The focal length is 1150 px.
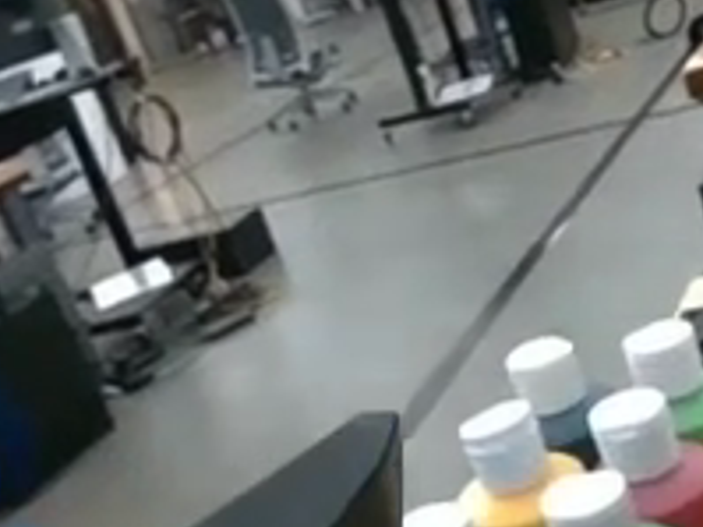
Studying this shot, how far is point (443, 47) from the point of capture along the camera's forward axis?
6.266 m

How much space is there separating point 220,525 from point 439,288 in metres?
3.627

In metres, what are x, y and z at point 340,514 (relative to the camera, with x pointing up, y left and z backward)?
(-0.018, 0.001, -0.085)

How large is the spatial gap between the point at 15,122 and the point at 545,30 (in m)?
2.922

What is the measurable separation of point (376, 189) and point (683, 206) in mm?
1911

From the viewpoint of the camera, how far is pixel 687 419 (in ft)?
1.338

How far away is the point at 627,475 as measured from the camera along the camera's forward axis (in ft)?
1.218

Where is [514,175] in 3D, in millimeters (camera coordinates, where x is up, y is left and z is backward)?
(357, -669, -4621)

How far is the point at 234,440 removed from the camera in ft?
10.346

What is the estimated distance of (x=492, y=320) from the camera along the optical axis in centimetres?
325.7

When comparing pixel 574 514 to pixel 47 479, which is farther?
pixel 47 479

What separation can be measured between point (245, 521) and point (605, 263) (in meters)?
3.355

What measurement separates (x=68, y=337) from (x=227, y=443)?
0.648m

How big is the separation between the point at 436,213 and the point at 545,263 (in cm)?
103.2

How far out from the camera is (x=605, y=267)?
10.889 ft

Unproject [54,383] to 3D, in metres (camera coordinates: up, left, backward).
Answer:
(-0.343, 0.823, -3.393)

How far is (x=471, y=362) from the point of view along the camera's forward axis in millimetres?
3041

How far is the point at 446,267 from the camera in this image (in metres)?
3.863

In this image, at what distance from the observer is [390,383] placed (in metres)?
3.098
